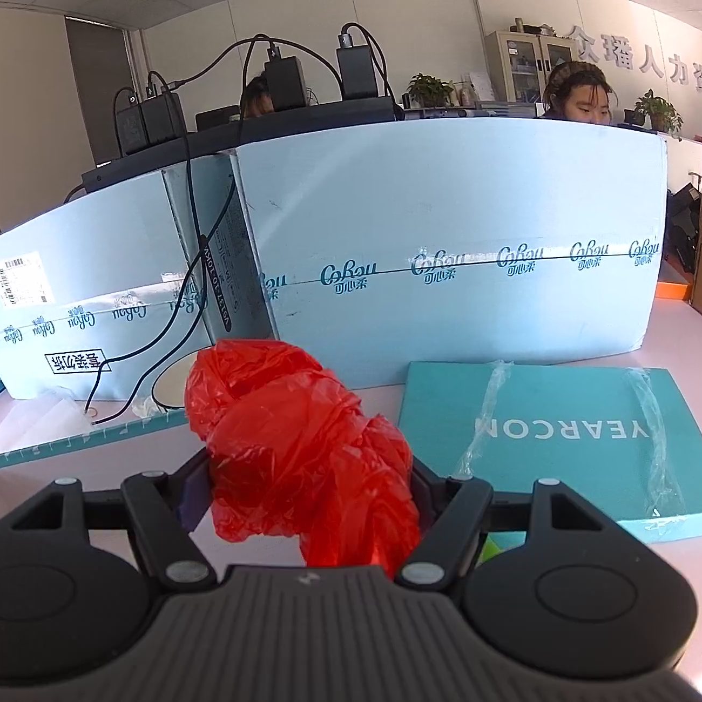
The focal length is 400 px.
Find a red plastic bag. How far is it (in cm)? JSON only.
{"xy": [299, 461], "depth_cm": 10.8}
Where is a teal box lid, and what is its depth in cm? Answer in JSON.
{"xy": [620, 434], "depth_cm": 26.2}
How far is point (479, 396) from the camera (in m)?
0.347
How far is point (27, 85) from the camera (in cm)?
169.5
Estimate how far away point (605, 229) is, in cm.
31.0
